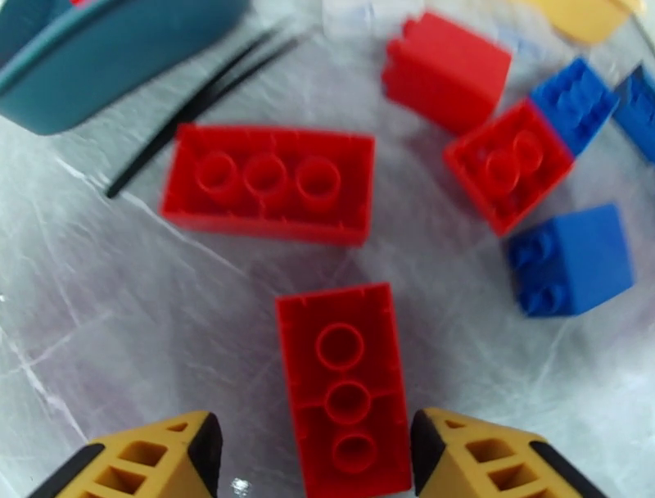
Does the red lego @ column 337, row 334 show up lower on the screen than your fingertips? No
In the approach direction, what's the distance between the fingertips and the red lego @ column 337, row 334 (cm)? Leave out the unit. 1.5
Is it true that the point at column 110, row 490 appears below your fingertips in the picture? Yes
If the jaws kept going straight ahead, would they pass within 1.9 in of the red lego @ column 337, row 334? Yes
